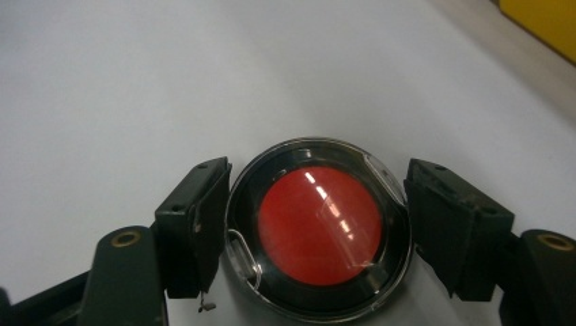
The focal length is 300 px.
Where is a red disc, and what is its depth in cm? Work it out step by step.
Position in the image: (318, 215)
Edges: (258, 226), (381, 226)
Size in pixels = 381 - 258 = 123 px
Real size ≈ 3.4 cm
Distance from the camera = focal length · real size / size in pixels = 300 · 3.4 / 123 = 8.3 cm
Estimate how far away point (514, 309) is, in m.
0.061
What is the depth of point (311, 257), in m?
0.079
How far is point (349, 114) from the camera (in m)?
0.126
